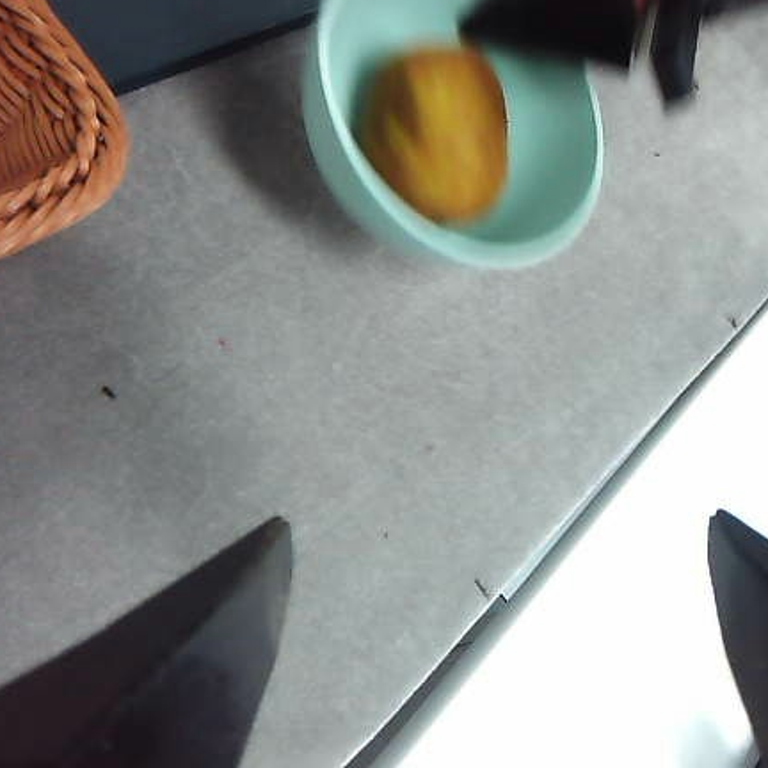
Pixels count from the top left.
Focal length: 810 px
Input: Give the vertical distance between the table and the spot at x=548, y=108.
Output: 2.2 inches
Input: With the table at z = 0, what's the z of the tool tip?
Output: 7.7 inches
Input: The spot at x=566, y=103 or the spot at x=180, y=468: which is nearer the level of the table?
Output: the spot at x=180, y=468
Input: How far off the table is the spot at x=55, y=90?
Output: 2.3 inches
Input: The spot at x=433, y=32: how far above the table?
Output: 2.2 inches
